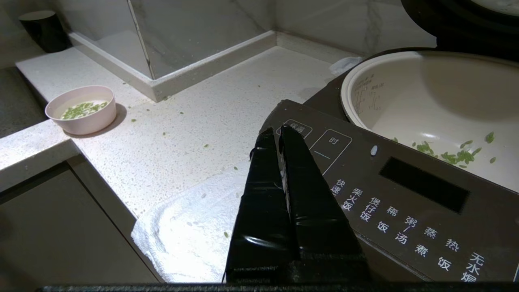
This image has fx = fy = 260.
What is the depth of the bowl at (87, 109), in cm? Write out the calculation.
Actual span ≈ 11.9 cm
Edges: (49, 117), (115, 104)
Span in the image = √((115 - 49)² + (117 - 104)²) = 67 px
Distance = focal length × actual span / span in the image = 260 × 11.9 / 67 = 46.2 cm
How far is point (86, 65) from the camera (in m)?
0.710
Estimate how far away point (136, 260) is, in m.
0.779
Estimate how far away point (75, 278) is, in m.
0.661
